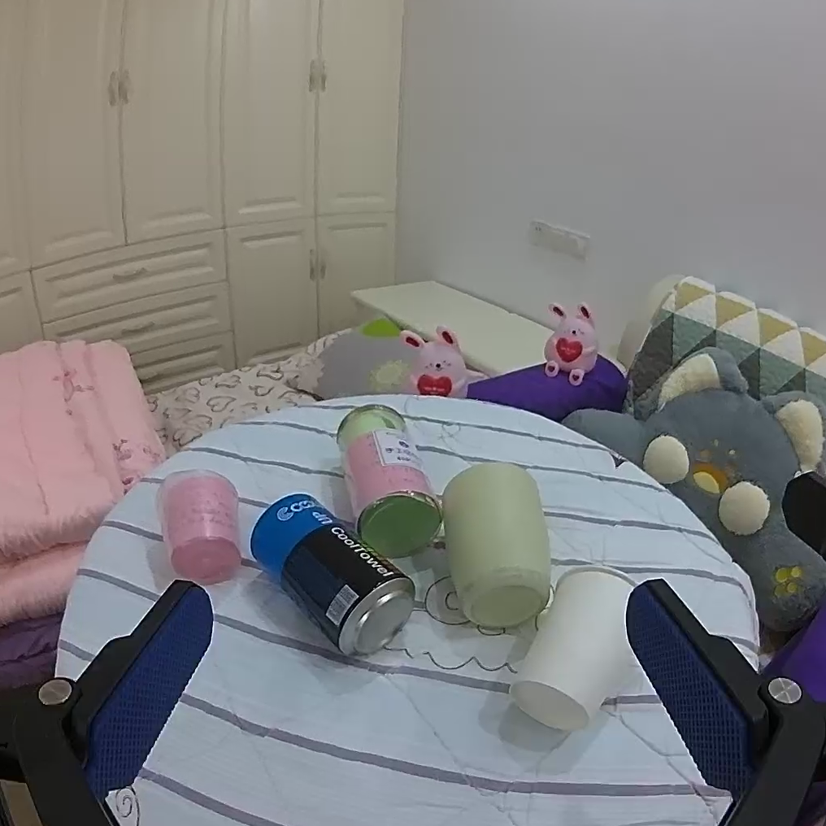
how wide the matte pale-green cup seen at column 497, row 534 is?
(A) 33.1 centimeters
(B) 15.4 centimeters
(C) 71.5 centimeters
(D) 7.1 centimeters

(D) 7.1 centimeters

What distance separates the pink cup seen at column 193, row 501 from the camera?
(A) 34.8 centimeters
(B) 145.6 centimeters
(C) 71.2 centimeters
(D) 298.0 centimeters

(A) 34.8 centimeters

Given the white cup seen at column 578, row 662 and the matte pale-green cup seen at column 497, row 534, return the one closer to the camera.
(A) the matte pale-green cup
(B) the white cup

(B) the white cup

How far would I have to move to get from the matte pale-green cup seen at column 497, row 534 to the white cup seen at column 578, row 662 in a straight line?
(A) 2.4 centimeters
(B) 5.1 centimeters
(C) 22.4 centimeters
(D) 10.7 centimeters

(D) 10.7 centimeters

